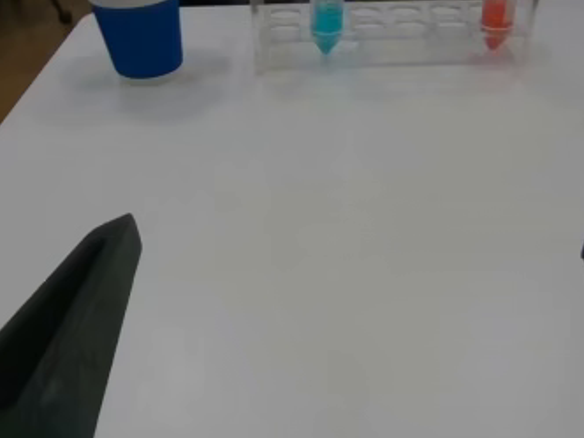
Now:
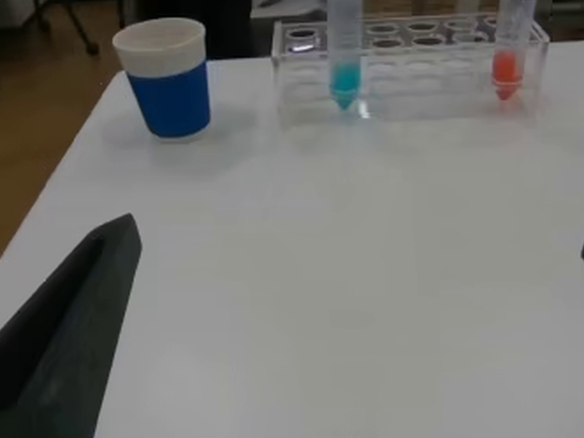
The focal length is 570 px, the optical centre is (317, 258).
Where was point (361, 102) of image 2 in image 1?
[343, 48]
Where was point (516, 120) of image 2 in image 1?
[504, 69]
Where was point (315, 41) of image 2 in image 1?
out of view
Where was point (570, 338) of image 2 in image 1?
[564, 282]
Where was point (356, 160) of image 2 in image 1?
[337, 105]
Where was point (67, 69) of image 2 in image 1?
[38, 37]
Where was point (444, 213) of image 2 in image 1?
[429, 158]
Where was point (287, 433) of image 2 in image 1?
[258, 377]
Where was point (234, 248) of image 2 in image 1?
[205, 190]
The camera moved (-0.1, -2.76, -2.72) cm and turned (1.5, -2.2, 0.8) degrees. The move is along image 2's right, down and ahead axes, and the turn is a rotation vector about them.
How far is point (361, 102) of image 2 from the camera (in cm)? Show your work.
Same point in image 1: (343, 48)
Lens distortion: small
Without the rotation = (343, 48) rotated by (-1.5, 2.2, -0.8) degrees = (362, 64)
Shift in y = 64 - 102 = -38 px
Pixels from centre = 64 - 258 = -194 px
Depth = (focal length * move down - pixels from centre * move ahead) / shift = (570 * (-2.76) - (-194) * (-2.72)) / (-38) = (-1573.2 - 527.68) / (-38) = -2100.88 / (-38) = 55.3 cm
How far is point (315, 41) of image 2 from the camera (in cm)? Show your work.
Same point in image 1: out of view, so can't triangulate
Depth ~ 53.4 cm
